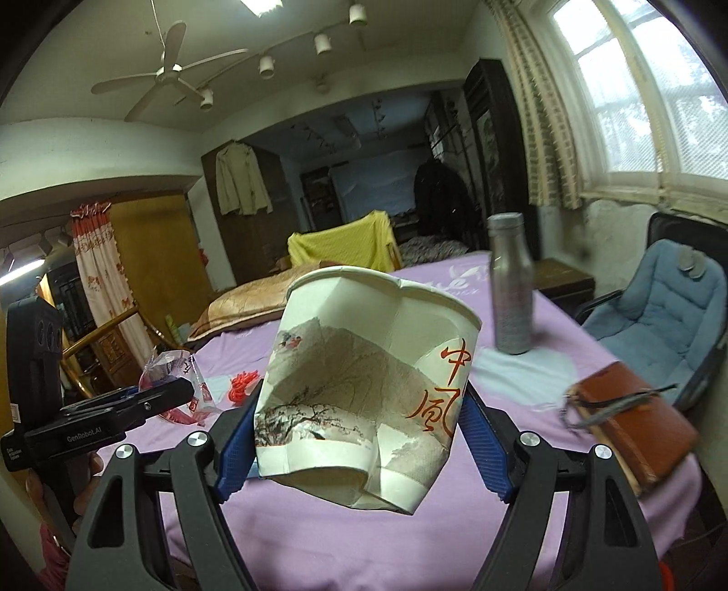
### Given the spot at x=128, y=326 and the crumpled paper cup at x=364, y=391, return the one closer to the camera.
crumpled paper cup at x=364, y=391

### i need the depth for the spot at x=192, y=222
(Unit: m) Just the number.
2.414

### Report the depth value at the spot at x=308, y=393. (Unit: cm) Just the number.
9.1

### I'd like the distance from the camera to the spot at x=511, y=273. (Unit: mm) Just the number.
360

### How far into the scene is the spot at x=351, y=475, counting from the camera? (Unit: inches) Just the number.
3.0

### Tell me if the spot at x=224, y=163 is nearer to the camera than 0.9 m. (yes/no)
No

